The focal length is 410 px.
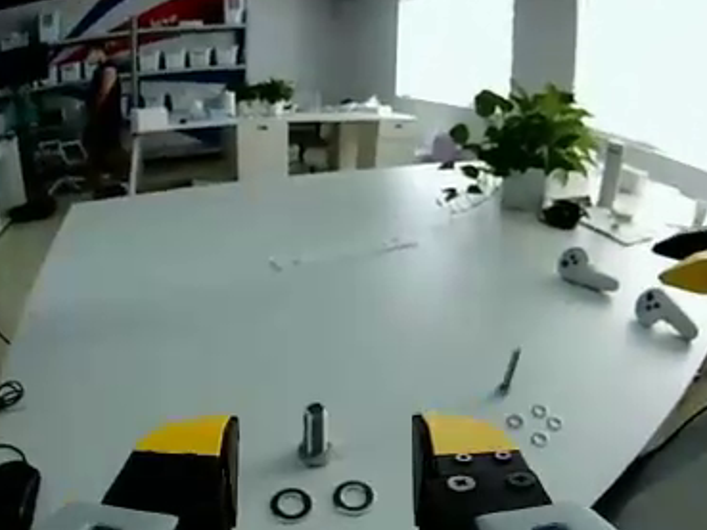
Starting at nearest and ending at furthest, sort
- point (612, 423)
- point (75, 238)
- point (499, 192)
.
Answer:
point (612, 423), point (75, 238), point (499, 192)

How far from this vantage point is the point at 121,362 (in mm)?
436

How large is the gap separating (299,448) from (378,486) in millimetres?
82

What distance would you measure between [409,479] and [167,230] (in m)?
0.734

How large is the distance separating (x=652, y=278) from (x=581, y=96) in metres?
2.299

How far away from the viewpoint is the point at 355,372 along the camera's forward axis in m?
0.468

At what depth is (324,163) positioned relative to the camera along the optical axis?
4568 mm

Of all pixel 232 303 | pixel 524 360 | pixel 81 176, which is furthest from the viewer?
pixel 81 176

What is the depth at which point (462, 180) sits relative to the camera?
1331 mm

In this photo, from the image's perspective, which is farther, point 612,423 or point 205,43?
point 205,43

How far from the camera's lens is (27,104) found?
2878 mm

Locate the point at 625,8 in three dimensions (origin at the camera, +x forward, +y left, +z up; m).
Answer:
(1.841, -1.872, 1.641)

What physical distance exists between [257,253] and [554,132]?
0.792 metres

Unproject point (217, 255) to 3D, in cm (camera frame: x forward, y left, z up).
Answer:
(73.1, 25.4, 1.6)

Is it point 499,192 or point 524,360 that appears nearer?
point 524,360

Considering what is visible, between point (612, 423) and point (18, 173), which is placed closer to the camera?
point (612, 423)

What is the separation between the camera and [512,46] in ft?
8.860

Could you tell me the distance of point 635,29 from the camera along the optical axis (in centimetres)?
184.3

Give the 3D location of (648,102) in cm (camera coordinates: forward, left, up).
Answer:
(194.4, -192.9, 98.8)

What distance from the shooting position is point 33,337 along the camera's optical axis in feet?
1.460

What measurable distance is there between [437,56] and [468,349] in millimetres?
4043

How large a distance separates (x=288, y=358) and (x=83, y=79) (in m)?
5.733

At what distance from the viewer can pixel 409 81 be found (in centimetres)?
426.3
